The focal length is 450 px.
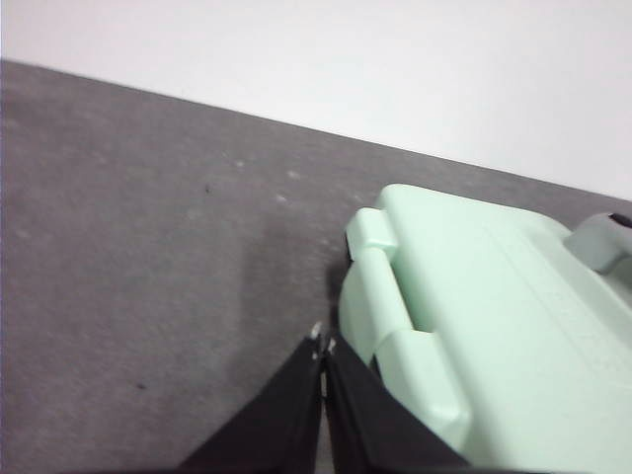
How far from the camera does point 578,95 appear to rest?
0.737m

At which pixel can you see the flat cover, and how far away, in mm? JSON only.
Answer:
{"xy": [494, 316], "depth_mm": 230}

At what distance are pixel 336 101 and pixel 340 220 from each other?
0.298m

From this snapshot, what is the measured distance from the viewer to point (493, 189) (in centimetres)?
69.9

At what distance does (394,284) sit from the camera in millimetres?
259

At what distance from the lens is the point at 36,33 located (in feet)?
1.942

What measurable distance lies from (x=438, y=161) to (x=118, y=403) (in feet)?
2.074

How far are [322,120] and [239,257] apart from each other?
404 millimetres

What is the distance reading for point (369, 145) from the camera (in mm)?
723

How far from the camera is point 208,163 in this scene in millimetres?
500

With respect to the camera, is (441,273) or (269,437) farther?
(441,273)

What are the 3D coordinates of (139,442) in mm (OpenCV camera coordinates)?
(-89, 100, 218)

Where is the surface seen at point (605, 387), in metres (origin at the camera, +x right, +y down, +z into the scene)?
(0.127, 0.067, 0.202)

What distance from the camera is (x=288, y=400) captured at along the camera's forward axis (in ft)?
0.277

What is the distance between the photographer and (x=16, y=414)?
0.212 metres

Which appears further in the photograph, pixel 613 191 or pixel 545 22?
pixel 613 191

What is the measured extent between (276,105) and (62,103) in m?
0.285

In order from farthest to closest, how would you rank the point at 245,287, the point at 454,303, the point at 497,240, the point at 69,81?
the point at 69,81, the point at 245,287, the point at 497,240, the point at 454,303
